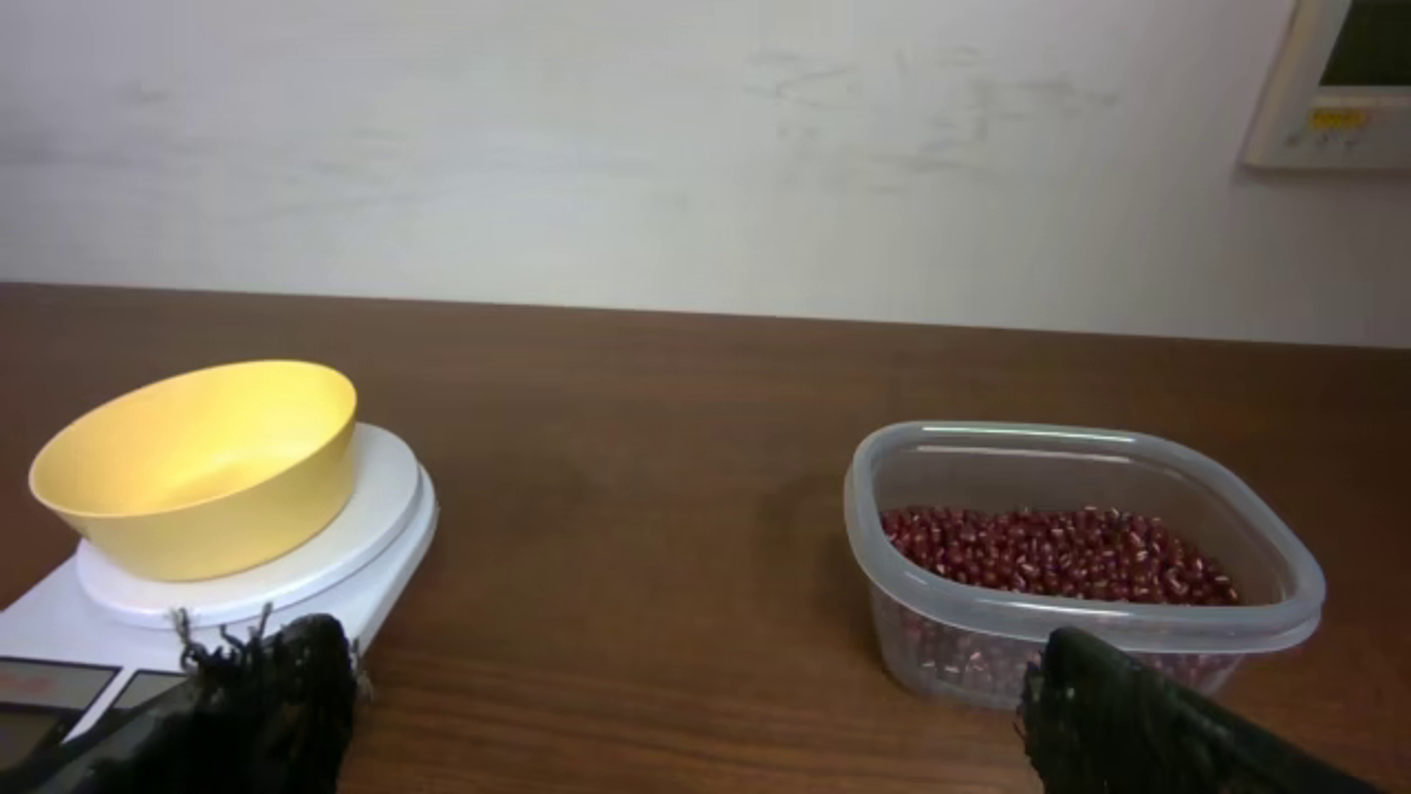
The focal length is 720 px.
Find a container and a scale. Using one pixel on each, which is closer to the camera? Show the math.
Container: pixel (962, 631), depth ≈ 25.1 cm
Scale: pixel (91, 647), depth ≈ 27.9 cm
Compare the depths: 25.1 < 27.9
Closer: container
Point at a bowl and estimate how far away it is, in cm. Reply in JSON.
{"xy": [192, 475], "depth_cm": 34.1}
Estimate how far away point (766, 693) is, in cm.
29.1
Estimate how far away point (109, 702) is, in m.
0.261
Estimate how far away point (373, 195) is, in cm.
61.5
